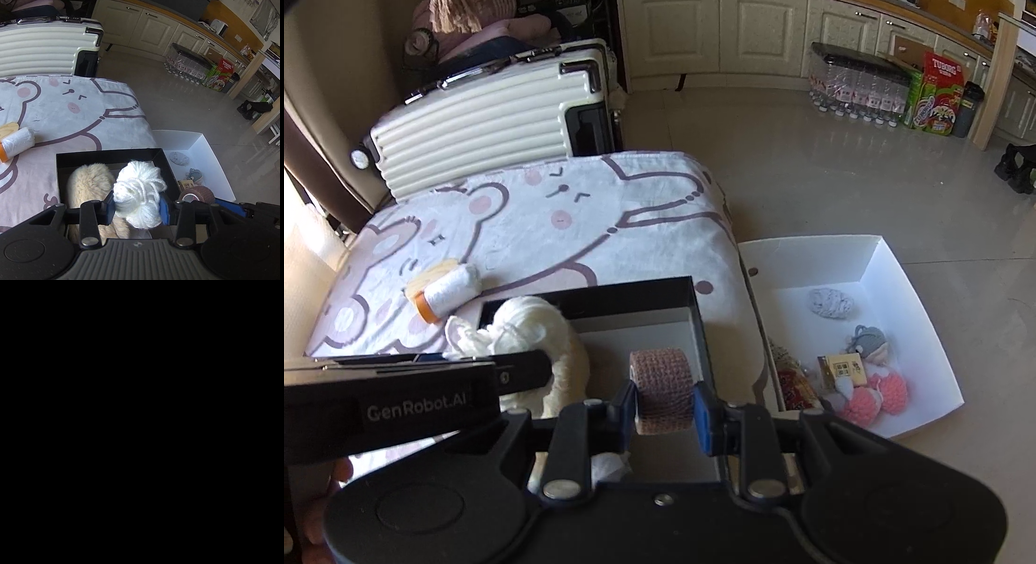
Operator: What's the distance from my viewpoint to the wooden block @ x=0, y=134 in cm? Number only.
Robot: 24.6
Operator: From where this photo was taken, how far away is the cream suitcase @ x=30, y=49 in cm? Number only.
Robot: 35.1
Operator: Let me know whether the black box @ x=108, y=153 is farther from the camera than 18 centimetres.
Robot: yes
